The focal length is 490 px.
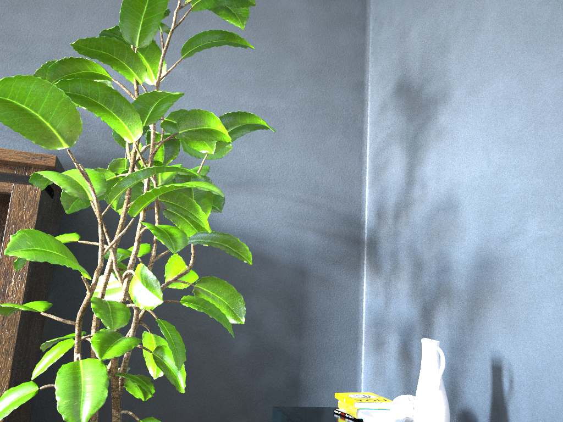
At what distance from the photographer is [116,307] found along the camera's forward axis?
1.14m

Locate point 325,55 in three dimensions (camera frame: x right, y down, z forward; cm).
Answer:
(23, -84, 250)

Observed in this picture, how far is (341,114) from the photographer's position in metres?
2.46

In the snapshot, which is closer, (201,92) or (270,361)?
(270,361)

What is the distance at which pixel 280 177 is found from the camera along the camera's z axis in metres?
2.30

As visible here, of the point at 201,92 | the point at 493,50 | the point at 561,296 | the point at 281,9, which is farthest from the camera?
the point at 281,9

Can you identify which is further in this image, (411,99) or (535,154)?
(411,99)

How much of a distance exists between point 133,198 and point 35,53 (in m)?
1.06

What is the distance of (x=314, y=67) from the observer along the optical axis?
2.46m

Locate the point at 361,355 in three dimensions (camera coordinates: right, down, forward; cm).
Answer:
(37, 63, 225)

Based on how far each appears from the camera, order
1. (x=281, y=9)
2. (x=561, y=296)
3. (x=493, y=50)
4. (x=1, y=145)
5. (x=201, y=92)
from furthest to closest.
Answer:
(x=281, y=9) → (x=201, y=92) → (x=1, y=145) → (x=493, y=50) → (x=561, y=296)

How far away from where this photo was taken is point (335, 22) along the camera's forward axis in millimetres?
2547

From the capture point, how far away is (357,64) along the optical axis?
8.32ft

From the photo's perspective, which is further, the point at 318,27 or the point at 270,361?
the point at 318,27

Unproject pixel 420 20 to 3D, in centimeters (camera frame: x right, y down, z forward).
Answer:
(59, -84, 207)

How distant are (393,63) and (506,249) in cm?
120

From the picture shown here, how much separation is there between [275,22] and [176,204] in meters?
1.51

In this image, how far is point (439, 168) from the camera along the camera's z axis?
181cm

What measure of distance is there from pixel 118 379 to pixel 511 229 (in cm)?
115

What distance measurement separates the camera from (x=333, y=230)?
2328 millimetres

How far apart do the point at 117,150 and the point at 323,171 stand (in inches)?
37.6

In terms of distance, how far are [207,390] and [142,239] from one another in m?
0.69

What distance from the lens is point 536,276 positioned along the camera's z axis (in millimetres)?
1294
